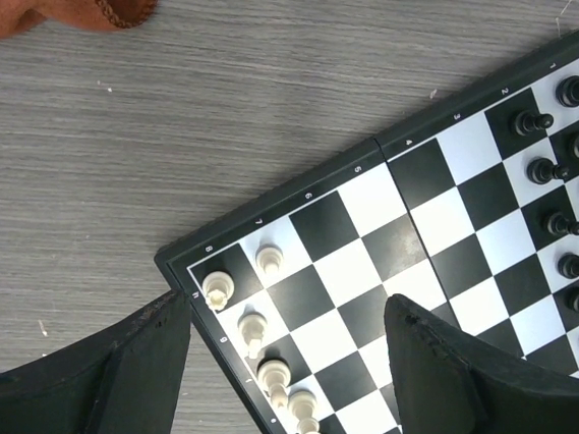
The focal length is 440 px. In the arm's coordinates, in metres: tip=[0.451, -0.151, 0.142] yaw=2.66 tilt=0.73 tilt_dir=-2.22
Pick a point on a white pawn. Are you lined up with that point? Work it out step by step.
White pawn: at (219, 280)
Going straight down, the gripper lands at: (260, 251)
Error right in the image ≈ -0.023 m
Error up in the image ≈ -0.016 m
Image right, in the arm's axes = (cos(yaw), sin(yaw)) = (cos(2.66), sin(2.66)) = (-0.886, 0.463)
Image up, in the arm's axes = (-sin(yaw), cos(yaw)) = (-0.463, -0.886)
Move = error right × image right + error up × image up = -0.023 × (-0.886, 0.463) + (-0.016) × (-0.463, -0.886) = (0.028, 0.004) m
Goal = tip + move = (0.451, -0.151) + (0.028, 0.004) = (0.479, -0.147) m
Distance to move = √(0.028² + 0.004²) = 0.028 m
Lined up (within 0.02 m)? 0.028 ≥ 0.02, so no
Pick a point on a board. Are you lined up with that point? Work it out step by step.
Board: at (408, 219)
Going straight down, the gripper lands at: (260, 251)
Error right in the image ≈ 0.087 m
Error up in the image ≈ 0.016 m
Image right, in the arm's axes = (cos(yaw), sin(yaw)) = (cos(2.66), sin(2.66)) = (-0.886, 0.463)
Image up, in the arm's axes = (-sin(yaw), cos(yaw)) = (-0.463, -0.886)
Move = error right × image right + error up × image up = 0.087 × (-0.886, 0.463) + 0.016 × (-0.463, -0.886) = (-0.084, 0.026) m
Goal = tip + move = (0.451, -0.151) + (-0.084, 0.026) = (0.367, -0.125) m
Distance to move = √((-0.084)² + 0.026²) = 0.088 m
Lined up (within 0.02 m)? 0.088 ≥ 0.02, so no
